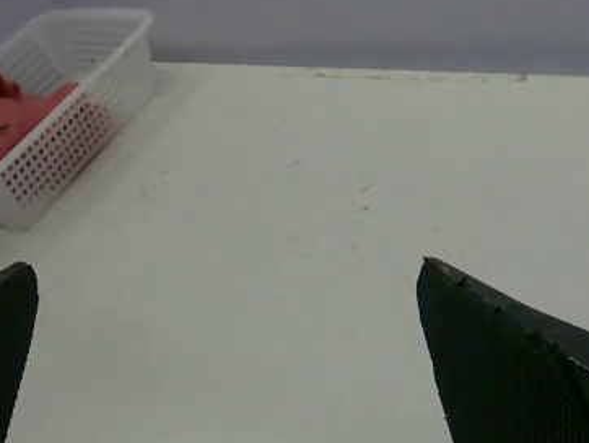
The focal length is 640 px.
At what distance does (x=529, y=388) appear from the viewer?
99mm

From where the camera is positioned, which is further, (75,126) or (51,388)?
(75,126)

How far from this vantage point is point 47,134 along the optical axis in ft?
2.303

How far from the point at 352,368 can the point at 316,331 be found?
0.154 feet

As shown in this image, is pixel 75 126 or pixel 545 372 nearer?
pixel 545 372

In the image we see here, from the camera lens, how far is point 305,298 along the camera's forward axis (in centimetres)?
55.3

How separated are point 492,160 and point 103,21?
0.563 m

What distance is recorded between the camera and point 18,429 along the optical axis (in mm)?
544

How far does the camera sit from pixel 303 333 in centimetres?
53.0

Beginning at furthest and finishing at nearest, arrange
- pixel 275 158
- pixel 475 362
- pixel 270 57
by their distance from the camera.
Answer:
pixel 270 57 → pixel 275 158 → pixel 475 362

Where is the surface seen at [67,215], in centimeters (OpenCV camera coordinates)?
(-26.9, -0.6, 73.6)

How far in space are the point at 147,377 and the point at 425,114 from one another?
14.79 inches

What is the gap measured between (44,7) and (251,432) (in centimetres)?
78.0

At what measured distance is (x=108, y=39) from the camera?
2.886 ft

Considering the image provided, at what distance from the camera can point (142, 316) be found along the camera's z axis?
592mm

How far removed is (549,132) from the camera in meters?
0.600

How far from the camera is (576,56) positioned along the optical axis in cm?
65.3

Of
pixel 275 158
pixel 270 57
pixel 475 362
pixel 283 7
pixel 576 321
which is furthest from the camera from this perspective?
pixel 270 57

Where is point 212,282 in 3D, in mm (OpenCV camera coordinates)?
(-77, 56, 596)

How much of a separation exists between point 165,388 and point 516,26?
487 millimetres

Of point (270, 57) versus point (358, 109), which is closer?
point (358, 109)

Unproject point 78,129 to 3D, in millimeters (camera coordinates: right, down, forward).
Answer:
(-261, -111, 748)

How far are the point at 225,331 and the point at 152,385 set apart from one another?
0.248 feet
